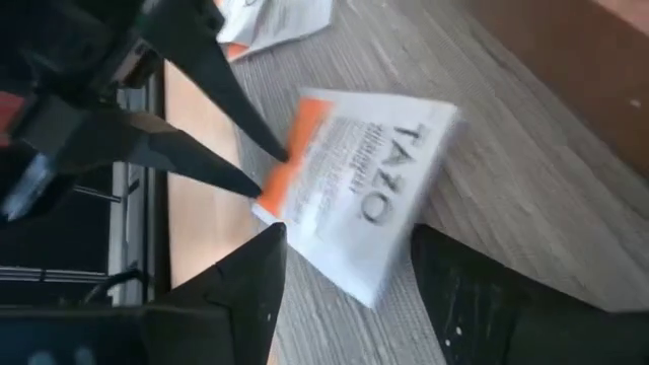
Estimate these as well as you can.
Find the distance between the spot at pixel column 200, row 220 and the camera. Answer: ~0.179 metres
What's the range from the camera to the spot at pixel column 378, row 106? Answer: ~0.123 metres
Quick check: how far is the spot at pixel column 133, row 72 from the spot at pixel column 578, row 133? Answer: ~0.162 metres
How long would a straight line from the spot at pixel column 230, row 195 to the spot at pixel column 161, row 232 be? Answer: ~0.067 metres
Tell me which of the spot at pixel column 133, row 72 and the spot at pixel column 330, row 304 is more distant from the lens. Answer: the spot at pixel column 133, row 72
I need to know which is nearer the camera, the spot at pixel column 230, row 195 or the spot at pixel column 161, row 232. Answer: the spot at pixel column 230, row 195
